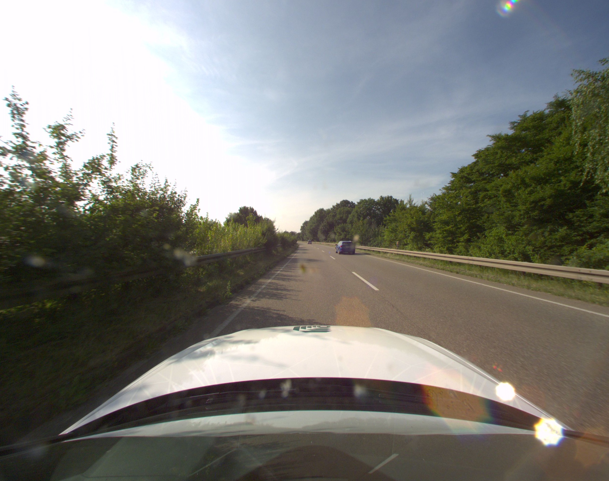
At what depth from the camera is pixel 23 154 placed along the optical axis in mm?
3237

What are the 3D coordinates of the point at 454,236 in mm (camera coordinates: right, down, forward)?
(9769, -191, 15251)

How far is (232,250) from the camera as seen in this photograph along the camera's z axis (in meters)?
11.0

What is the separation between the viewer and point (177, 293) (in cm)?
560

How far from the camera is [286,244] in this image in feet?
108

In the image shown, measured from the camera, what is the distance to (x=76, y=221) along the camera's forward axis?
3.26 m

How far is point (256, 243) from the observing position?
54.2 ft

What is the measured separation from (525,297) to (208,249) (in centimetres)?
947

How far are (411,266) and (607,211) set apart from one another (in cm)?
707

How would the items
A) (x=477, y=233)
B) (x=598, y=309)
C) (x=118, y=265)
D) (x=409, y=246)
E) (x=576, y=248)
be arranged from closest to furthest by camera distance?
(x=118, y=265) < (x=598, y=309) < (x=576, y=248) < (x=477, y=233) < (x=409, y=246)

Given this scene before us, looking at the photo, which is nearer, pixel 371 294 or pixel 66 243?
pixel 66 243

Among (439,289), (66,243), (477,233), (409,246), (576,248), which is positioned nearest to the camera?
(66,243)

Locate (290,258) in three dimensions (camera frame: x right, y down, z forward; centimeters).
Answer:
(-159, 166, 1961)

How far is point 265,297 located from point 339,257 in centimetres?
1470

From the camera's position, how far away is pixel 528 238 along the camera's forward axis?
33.8 feet

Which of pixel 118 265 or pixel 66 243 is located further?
pixel 118 265

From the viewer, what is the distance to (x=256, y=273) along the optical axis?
32.0ft

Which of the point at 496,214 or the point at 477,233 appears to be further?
the point at 477,233

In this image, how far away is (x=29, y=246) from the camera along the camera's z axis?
2830mm

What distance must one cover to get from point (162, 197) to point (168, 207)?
364 millimetres

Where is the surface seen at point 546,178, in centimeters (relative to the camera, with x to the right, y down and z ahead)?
(1049, -264, 1004)

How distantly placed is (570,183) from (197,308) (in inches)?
553

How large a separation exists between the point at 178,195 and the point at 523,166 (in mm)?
15749
